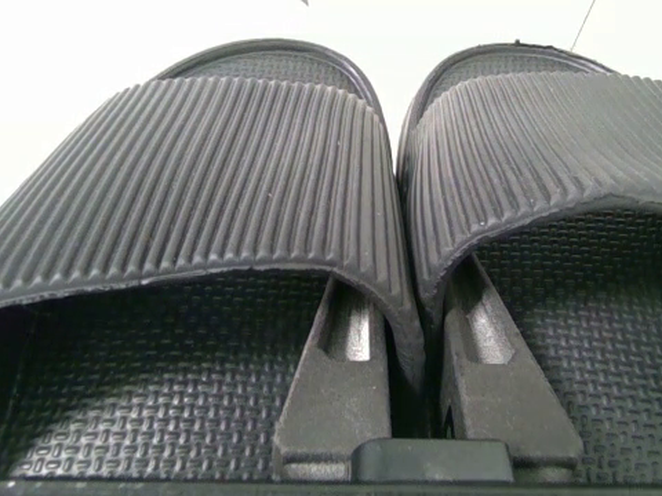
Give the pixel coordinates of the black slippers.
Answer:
(248,152)

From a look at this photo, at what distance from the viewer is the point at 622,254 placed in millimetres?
110

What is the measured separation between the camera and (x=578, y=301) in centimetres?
10.2

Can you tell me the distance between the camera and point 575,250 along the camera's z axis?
110 millimetres

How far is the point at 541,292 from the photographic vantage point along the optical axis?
4.06 inches
